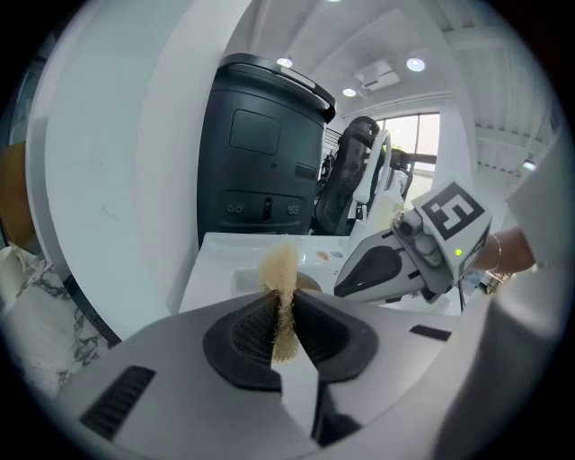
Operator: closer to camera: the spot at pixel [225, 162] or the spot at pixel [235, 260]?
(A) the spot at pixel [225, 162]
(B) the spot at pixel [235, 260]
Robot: B
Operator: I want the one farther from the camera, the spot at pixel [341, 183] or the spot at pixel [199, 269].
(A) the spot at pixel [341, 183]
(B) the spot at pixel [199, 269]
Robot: A
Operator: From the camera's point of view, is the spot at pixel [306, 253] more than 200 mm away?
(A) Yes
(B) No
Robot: A
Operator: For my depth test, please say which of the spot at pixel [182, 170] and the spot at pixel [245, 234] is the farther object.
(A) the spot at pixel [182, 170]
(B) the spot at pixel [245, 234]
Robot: B
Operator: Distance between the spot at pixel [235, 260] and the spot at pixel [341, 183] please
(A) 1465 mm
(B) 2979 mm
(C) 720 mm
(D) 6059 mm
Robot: C
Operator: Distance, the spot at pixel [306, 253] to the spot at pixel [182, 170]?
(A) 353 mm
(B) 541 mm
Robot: A
